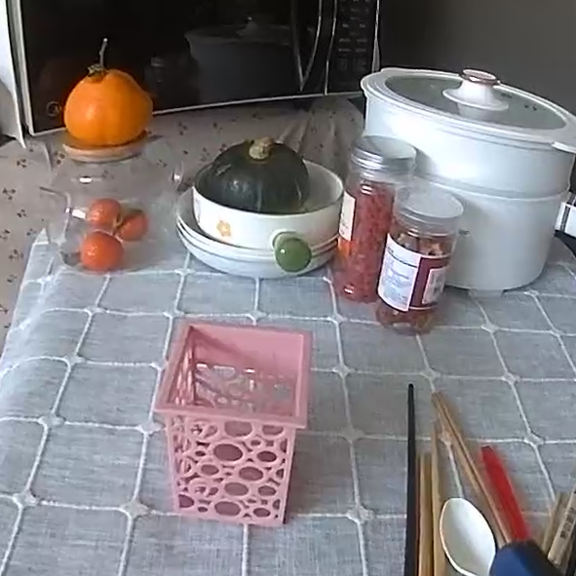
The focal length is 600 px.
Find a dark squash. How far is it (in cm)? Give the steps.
Pixel: (259, 176)
Edge pixels: (198, 175), (308, 175)
Apparent size = 308 - 198 = 110 px
True size ≈ 10.6 cm
Depth = focal length × true size / apparent size = 600 × 10.6 / 110 = 57.8 cm
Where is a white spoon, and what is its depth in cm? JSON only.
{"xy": [465, 532], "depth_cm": 35.1}
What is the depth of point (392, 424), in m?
0.43
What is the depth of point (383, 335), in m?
0.51
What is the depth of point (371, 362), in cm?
47.9
